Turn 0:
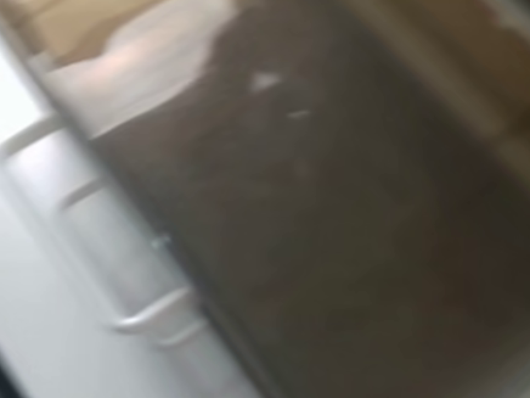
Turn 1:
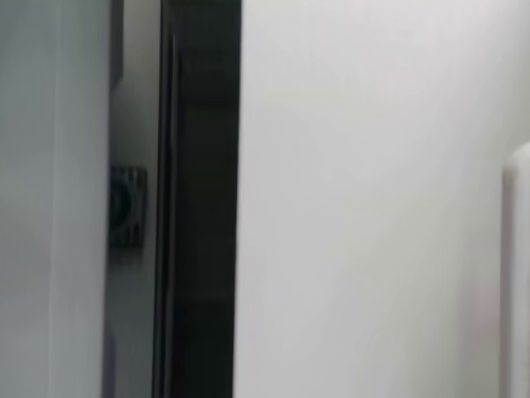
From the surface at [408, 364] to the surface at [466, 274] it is 3.7 cm.
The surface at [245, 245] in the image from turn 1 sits 25.8 cm from the camera.
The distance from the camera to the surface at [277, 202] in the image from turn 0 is 45.0 cm.
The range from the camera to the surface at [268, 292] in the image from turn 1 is 25.7 cm.
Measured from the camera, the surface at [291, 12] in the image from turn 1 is 25.8 cm away.
